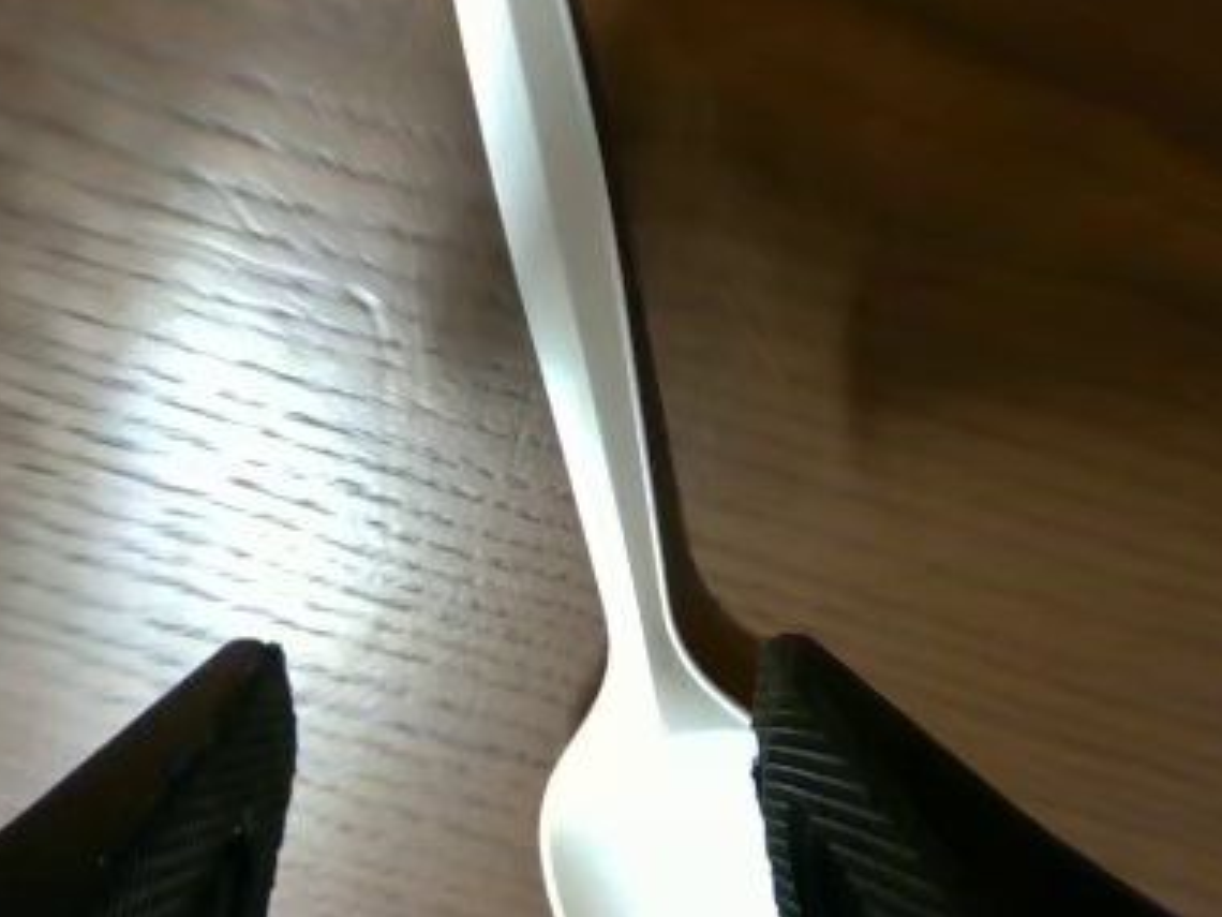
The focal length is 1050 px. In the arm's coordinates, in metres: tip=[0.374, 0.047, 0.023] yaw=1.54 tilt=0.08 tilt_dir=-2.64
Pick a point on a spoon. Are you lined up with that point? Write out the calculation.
Spoon: at (541, 316)
Where the gripper would land: (517, 521)
Gap right in the image ≈ 0.002 m
Gap up in the image ≈ 0.027 m
Image right, in the arm's axes = (cos(yaw), sin(yaw)) = (cos(1.54), sin(1.54)) = (0.031, 1.000)
Image up, in the arm's axes = (-sin(yaw), cos(yaw)) = (-1.000, 0.031)
Move = gap right * image right + gap up * image up = 0.002 * (0.031, 1.000) + 0.027 * (-1.000, 0.031) = (-0.027, 0.003) m
Target = tip + move = (0.374, 0.047) + (-0.027, 0.003) = (0.347, 0.050) m
Length of the move = sqrt((-0.027)^2 + 0.003^2) = 0.027 m
Lined up (within 0.02 m)? 0.027 >= 0.02, so no
